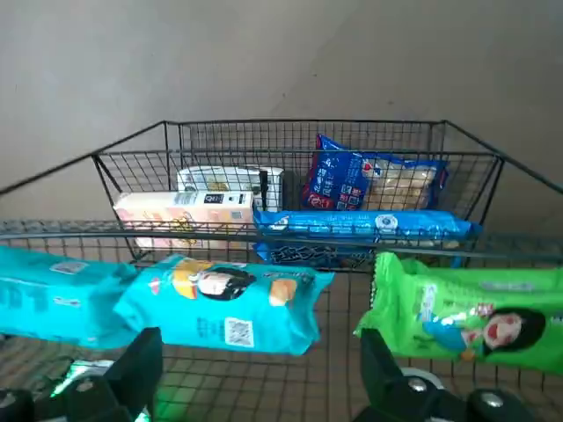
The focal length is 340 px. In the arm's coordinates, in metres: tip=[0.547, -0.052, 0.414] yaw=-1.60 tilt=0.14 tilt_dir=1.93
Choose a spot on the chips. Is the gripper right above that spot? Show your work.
Chips: pixel (220, 298)
Going straight down, the gripper lands at: (268, 319)
Error right in the image ≈ -0.026 m
Error up in the image ≈ 0.007 m
Image right, in the arm's axes = (cos(yaw), sin(yaw)) = (cos(-1.60), sin(-1.60)) = (-0.029, -1.000)
Image up, in the arm's axes = (-sin(yaw), cos(yaw)) = (1.000, -0.029)
Move = error right · image right + error up · image up = -0.026 · (-0.029, -1.000) + 0.007 · (1.000, -0.029) = (0.008, 0.026) m
Goal = tip + move = (0.547, -0.052) + (0.008, 0.026) = (0.555, -0.026) m
Length of the move = √(0.008² + 0.026²) = 0.027 m
Lined up (within 0.02 m)? 0.027 ≥ 0.02, so no
